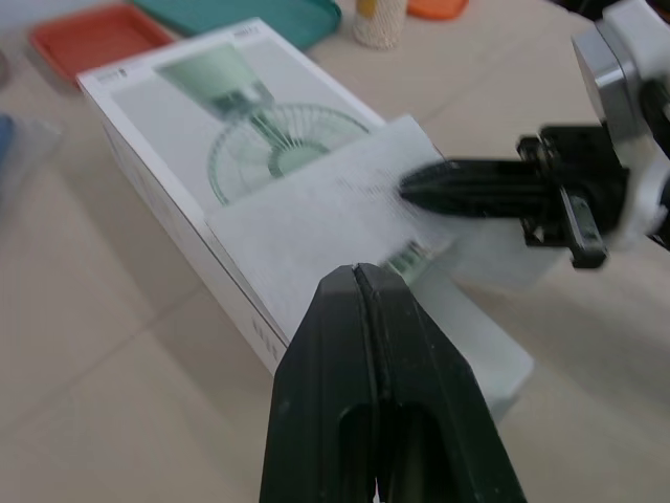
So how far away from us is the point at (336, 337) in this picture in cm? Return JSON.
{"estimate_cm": 6.6}

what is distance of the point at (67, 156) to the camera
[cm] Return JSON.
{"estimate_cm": 34.3}

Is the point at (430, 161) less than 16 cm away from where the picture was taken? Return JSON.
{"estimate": false}

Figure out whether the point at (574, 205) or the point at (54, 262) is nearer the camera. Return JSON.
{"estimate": "point at (574, 205)"}

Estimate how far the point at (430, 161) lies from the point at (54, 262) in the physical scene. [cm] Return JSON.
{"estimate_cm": 27.1}

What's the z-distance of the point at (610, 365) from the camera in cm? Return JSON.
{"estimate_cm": 29.4}

